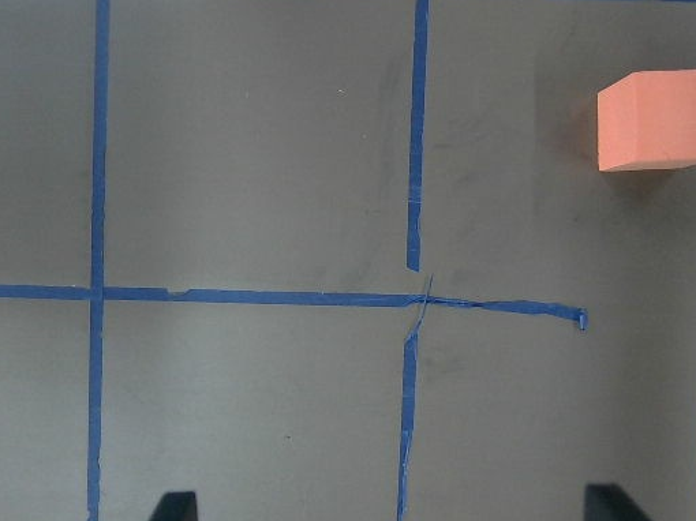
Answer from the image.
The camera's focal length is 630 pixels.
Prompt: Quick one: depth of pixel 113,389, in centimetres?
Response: Approx. 49.3 centimetres

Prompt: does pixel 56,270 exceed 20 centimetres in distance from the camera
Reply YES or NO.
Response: YES

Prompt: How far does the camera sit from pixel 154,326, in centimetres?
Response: Approx. 49.1 centimetres

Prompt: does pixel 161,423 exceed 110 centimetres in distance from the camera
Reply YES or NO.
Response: NO

